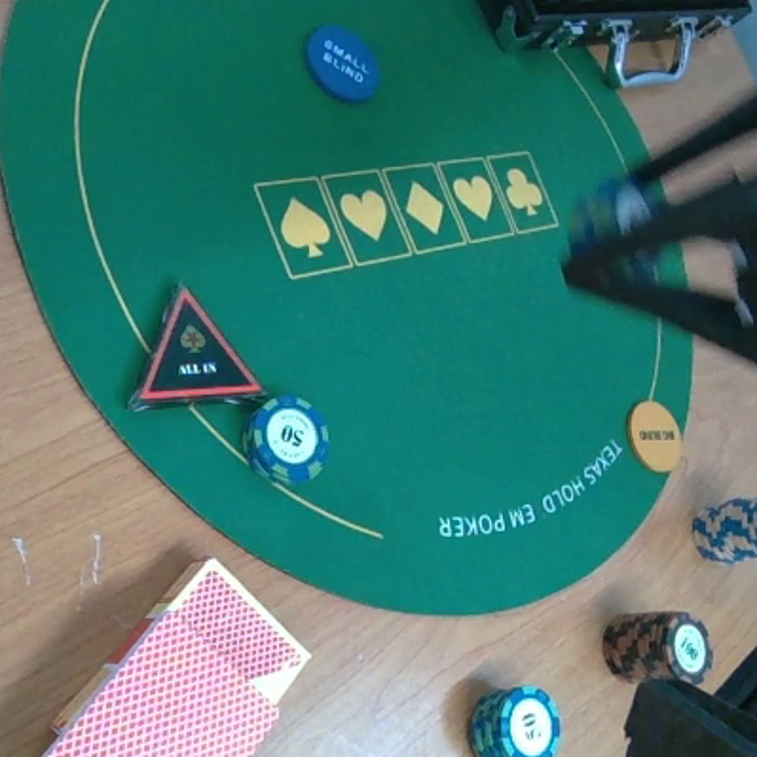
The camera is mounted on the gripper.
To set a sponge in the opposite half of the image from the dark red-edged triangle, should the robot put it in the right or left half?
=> right
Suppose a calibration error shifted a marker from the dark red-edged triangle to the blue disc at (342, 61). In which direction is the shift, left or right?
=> right
